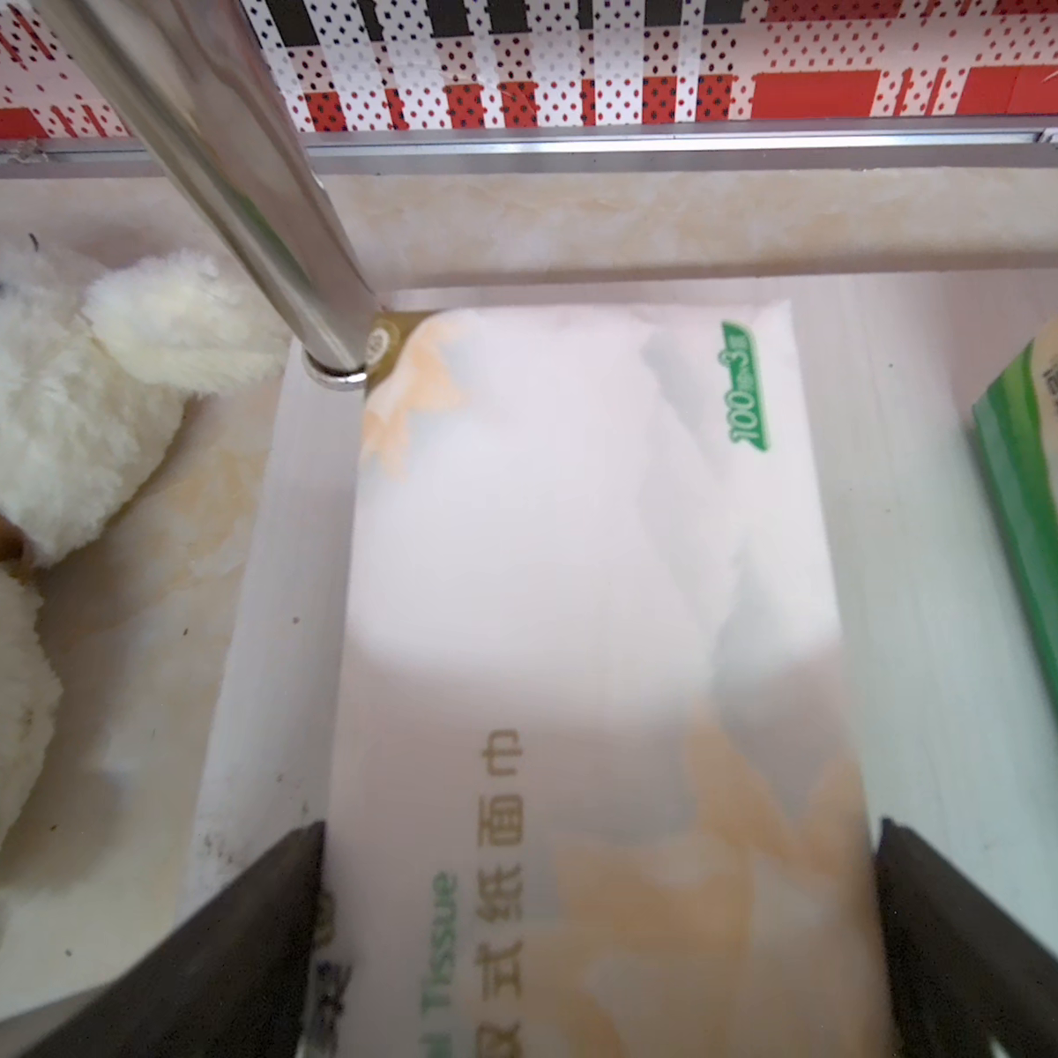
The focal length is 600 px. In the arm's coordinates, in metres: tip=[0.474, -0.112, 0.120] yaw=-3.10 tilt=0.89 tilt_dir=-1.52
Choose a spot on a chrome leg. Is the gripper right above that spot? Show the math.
Chrome leg: pixel (237, 182)
Spot straight below the gripper: (593, 858)
Offset right in the image ≈ -0.073 m
Offset up in the image ≈ 0.119 m
Image right, in the arm's axes = (cos(yaw), sin(yaw)) = (cos(-3.10), sin(-3.10)) = (-0.999, -0.042)
Image up, in the arm's axes = (-sin(yaw), cos(yaw)) = (0.042, -0.999)
Move = offset right × image right + offset up × image up = -0.073 × (-0.999, -0.042) + 0.119 × (0.042, -0.999) = (0.078, -0.116) m
Target = tip + move = (0.474, -0.112) + (0.078, -0.116) = (0.552, -0.228) m
Length of the move = √(0.078² + (-0.116)²) = 0.140 m
Lined up (within 0.02 m)? 0.140 ≥ 0.02, so no
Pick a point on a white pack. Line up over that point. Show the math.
White pack: pixel (581, 549)
Spot straight below the gripper: (593, 858)
Offset right in the image ≈ -0.001 m
Offset up in the image ≈ 0.043 m
Image right, in the arm's axes = (cos(yaw), sin(yaw)) = (cos(-3.10), sin(-3.10)) = (-0.999, -0.042)
Image up, in the arm's axes = (-sin(yaw), cos(yaw)) = (0.042, -0.999)
Move = offset right × image right + offset up × image up = -0.001 × (-0.999, -0.042) + 0.043 × (0.042, -0.999) = (0.003, -0.043) m
Target = tip + move = (0.474, -0.112) + (0.003, -0.043) = (0.477, -0.155) m
Length of the move = √(0.003² + (-0.043)²) = 0.043 m
Lined up before moving (within 0.02 m)? 0.043 ≥ 0.02, so no
